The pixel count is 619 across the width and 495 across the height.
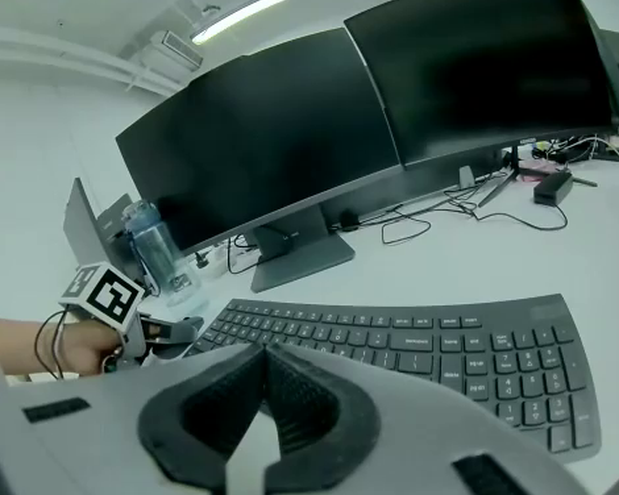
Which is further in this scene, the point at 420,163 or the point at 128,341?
the point at 420,163

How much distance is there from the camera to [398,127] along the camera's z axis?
1.318 feet

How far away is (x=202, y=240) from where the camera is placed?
38.3 centimetres

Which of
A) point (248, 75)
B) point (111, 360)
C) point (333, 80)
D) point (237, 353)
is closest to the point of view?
point (237, 353)

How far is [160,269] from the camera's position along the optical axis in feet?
0.971

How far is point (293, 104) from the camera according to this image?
12.75 inches

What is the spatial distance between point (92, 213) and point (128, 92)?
2789mm

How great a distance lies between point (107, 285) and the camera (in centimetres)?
15.2

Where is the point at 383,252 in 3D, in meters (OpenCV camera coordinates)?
(0.133, 0.008, 0.357)

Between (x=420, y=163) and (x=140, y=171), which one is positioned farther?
(x=420, y=163)

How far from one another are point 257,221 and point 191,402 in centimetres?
36.2

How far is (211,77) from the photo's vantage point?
27.7 cm

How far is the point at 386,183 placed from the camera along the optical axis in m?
0.497

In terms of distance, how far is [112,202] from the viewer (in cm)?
122.6

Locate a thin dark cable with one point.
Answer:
(38, 333)

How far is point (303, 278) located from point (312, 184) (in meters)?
0.180

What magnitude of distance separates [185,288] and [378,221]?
1.482 ft

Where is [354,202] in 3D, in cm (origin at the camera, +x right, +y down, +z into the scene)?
(11.8, -11.6, 51.4)
